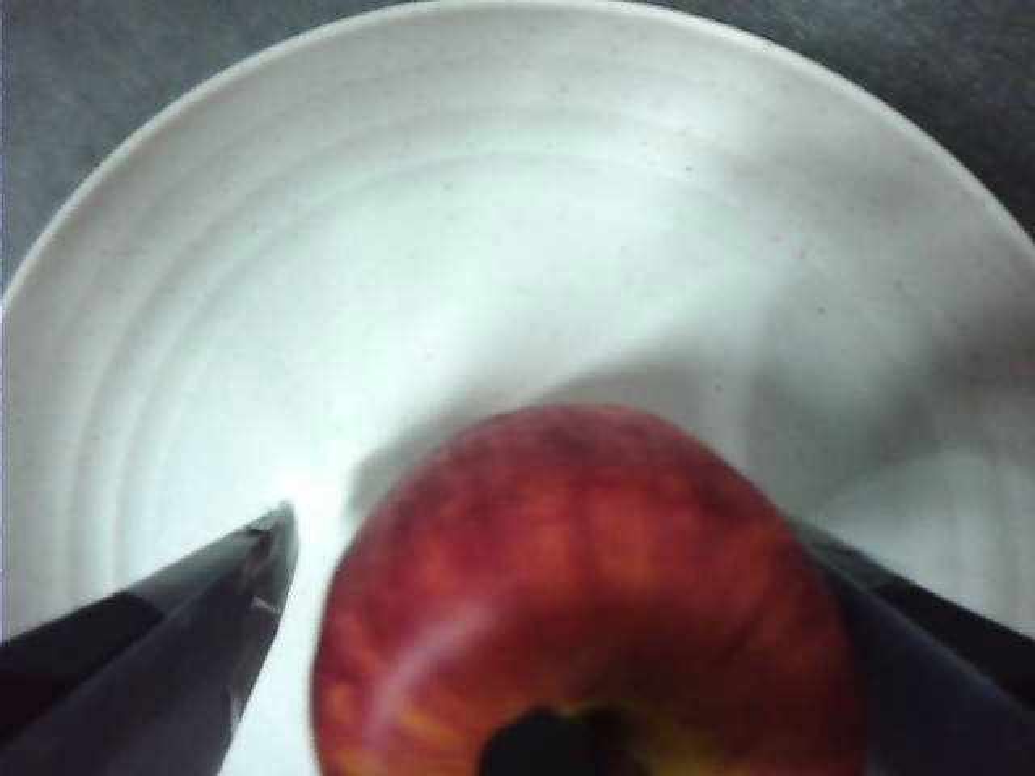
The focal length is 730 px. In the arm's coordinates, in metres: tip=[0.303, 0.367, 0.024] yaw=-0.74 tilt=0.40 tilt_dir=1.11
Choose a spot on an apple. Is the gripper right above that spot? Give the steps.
Apple: pixel (573, 565)
Going straight down, the gripper lands at: (529, 526)
Offset right in the image ≈ 0.011 m
Offset up in the image ≈ 0.007 m (as if seen from straight overhead; perspective puts the point's pixel below the landing spot)
Image right, in the arm's axes = (cos(yaw), sin(yaw)) = (cos(-0.74), sin(-0.74)) = (0.738, -0.674)
Image up, in the arm's axes = (-sin(yaw), cos(yaw)) = (0.674, 0.738)
Move = offset right · image right + offset up · image up = 0.011 · (0.738, -0.674) + 0.007 · (0.674, 0.738) = (0.013, -0.002) m
Target = tip + move = (0.303, 0.367) + (0.013, -0.002) = (0.316, 0.365) m
Length of the move = √(0.013² + (-0.002)²) = 0.013 m
Lined up (within 0.02 m)? 0.013 < 0.02, so yes
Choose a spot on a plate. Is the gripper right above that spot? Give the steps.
Plate: pixel (432, 217)
Going straight down, the gripper lands at: (529, 526)
Offset right in the image ≈ -0.018 m
Offset up in the image ≈ 0.057 m
Image right, in the arm's axes = (cos(yaw), sin(yaw)) = (cos(-0.74), sin(-0.74)) = (0.738, -0.674)
Image up, in the arm's axes = (-sin(yaw), cos(yaw)) = (0.674, 0.738)
Move = offset right · image right + offset up · image up = -0.018 · (0.738, -0.674) + 0.057 · (0.674, 0.738) = (0.025, 0.054) m
Target = tip + move = (0.303, 0.367) + (0.025, 0.054) = (0.328, 0.421) m
Length of the move = √(0.025² + 0.054²) = 0.060 m
Lined up (within 0.02 m)? 0.060 ≥ 0.02, so no
